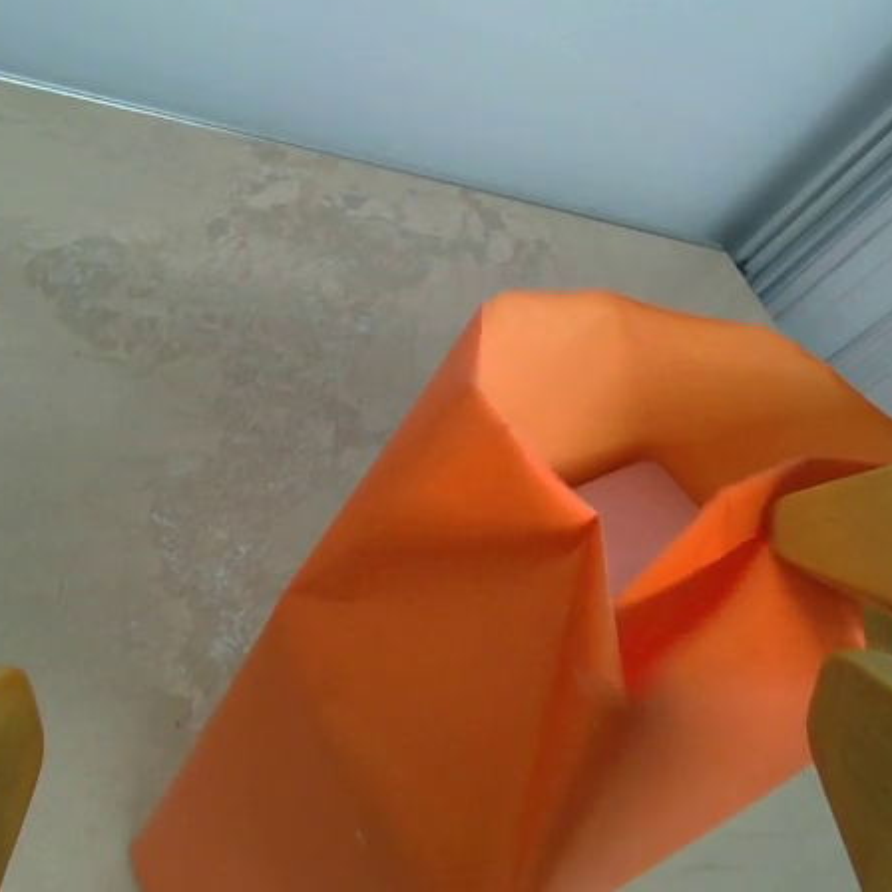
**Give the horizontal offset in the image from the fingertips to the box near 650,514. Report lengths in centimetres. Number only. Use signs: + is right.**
6.4

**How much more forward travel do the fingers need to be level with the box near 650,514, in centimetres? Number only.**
11.0

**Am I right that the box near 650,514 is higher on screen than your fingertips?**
yes

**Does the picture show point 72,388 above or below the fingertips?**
above

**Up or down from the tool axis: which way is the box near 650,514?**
down

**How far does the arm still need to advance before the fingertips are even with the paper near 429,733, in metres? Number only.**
0.032

